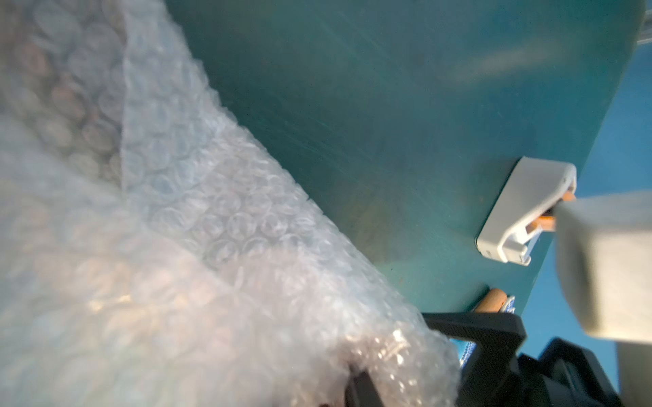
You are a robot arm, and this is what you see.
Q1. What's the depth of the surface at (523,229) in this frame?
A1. The camera is separated from the surface at (523,229) by 25.1 centimeters.

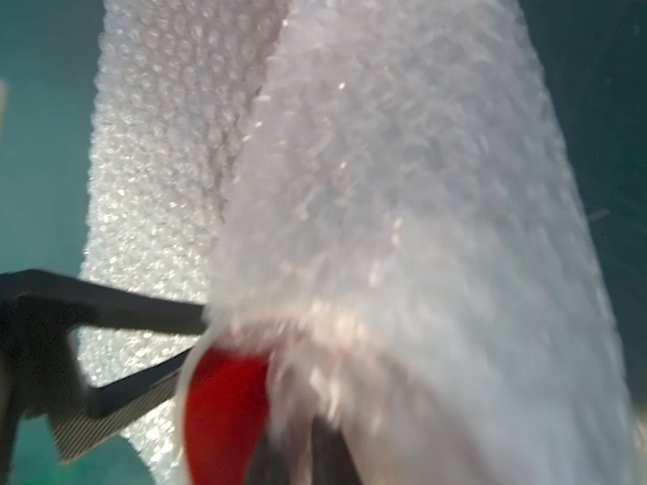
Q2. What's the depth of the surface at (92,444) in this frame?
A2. The camera is separated from the surface at (92,444) by 15.6 centimeters.

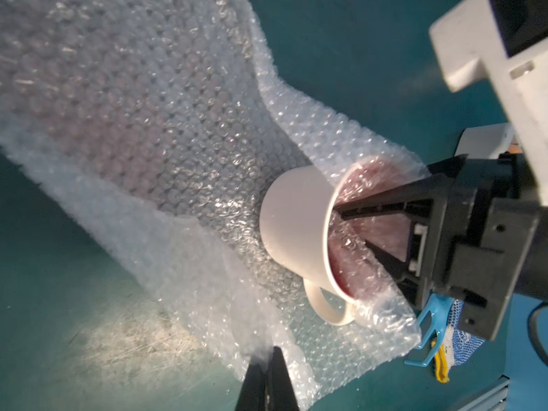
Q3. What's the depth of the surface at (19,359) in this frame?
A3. The camera is separated from the surface at (19,359) by 12.4 centimeters.

